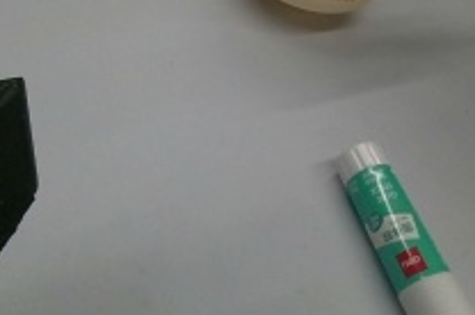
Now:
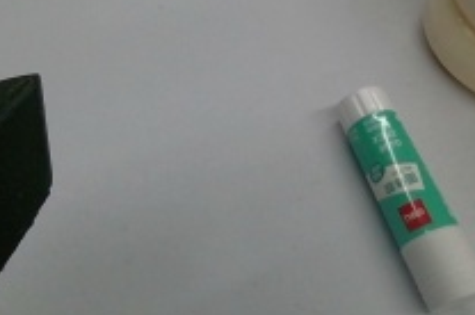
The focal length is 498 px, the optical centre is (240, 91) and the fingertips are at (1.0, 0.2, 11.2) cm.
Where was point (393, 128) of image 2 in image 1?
[388, 181]
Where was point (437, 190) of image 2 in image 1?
[431, 240]
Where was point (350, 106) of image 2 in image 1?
[349, 159]
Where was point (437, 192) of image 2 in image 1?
[431, 242]
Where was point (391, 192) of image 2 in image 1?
[389, 240]
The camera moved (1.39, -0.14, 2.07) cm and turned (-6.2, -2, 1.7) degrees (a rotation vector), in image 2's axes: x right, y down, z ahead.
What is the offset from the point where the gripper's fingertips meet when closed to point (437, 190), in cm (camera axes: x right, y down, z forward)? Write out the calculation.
Match in image 1: (431, 240)
Lens distortion: small
Corrected for the turn = (431, 240) rotated by (6.2, 2, -1.7) degrees = (450, 179)
Disparity in x = 450 - 437 = 13 px
Pixels from centre = 450 - 240 = 210 px
Depth = (focal length · move right - pixels from centre · move ahead) / disparity = (498 · 1.39 - 210 · 2.07) / 13 = (692.22 - 434.7) / 13 = 257.52 / 13 = 19.8 cm
Right of the camera = (x - centre x) · depth / focal length = (437 - 240) · 19.8 / 498 = 7.8 cm
Down from the camera = (y - centre y) · depth / focal length = (190 - 91) · 19.8 / 498 = 3.9 cm
From the fingertips = (right, down, depth) - fingertips = (7.8, 3.9, 19.8) - (1.0, 0.2, 11.2) = (6.8, 3.7, 8.6) cm
Between the fingers? no
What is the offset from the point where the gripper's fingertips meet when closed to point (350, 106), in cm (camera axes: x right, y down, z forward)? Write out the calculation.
Match in image 1: (349, 159)
Lens distortion: small
Corrected for the turn = (349, 159) rotated by (6.2, 2, -1.7) degrees = (368, 102)
Disparity in x = 368 - 350 = 18 px
Pixels from centre = 368 - 240 = 128 px
Depth = (focal length · move right - pixels from centre · move ahead) / disparity = (498 · 1.39 - 128 · 2.07) / 18 = (692.22 - 264.96) / 18 = 427.26 / 18 = 23.7 cm
Right of the camera = (x - centre x) · depth / focal length = (350 - 240) · 23.7 / 498 = 5.2 cm
Down from the camera = (y - centre y) · depth / focal length = (106 - 91) · 23.7 / 498 = 0.7 cm
From the fingertips = (right, down, depth) - fingertips = (5.2, 0.7, 23.7) - (1.0, 0.2, 11.2) = (4.2, 0.5, 12.5) cm
Between the fingers? no
